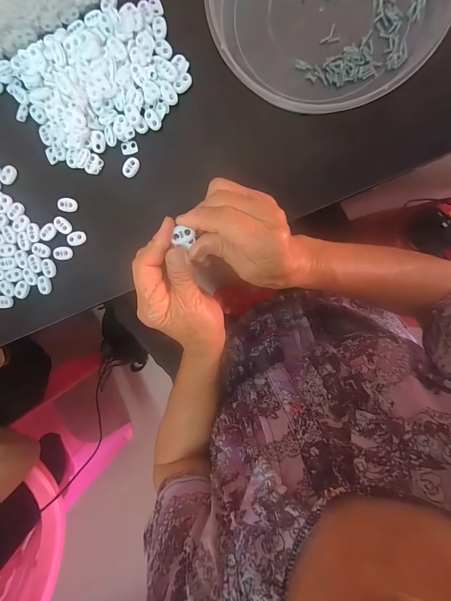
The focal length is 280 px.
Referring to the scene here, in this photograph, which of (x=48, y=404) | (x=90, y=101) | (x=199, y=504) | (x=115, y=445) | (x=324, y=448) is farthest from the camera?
(x=115, y=445)

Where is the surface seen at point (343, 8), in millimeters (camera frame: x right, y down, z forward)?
(123, -306, 298)

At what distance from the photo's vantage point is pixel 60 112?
12.13 inches

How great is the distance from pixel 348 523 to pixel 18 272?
1.330 ft

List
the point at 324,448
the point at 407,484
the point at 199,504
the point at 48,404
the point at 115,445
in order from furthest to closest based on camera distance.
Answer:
1. the point at 115,445
2. the point at 48,404
3. the point at 199,504
4. the point at 324,448
5. the point at 407,484

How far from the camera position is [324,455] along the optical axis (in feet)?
0.68

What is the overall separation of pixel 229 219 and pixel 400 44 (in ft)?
0.94

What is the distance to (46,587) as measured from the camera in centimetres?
59.0

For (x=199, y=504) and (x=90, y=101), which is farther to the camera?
(x=90, y=101)

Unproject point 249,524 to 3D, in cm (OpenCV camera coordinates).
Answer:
(1.6, 15.3, 19.5)

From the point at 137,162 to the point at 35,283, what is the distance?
19.0 centimetres

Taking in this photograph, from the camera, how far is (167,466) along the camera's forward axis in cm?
33.6

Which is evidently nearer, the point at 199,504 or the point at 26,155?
the point at 199,504

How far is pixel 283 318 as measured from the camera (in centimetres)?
39.2

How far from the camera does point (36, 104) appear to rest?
32.3cm

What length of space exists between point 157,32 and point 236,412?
0.42m

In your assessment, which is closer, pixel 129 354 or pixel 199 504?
pixel 199 504

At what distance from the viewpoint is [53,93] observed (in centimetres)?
31.0

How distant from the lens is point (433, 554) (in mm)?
144

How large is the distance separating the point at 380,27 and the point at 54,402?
104.4 cm

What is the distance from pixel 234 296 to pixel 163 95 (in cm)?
48.1

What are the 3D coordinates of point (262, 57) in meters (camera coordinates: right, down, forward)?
(0.040, -0.267, 0.312)

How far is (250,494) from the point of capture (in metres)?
0.21
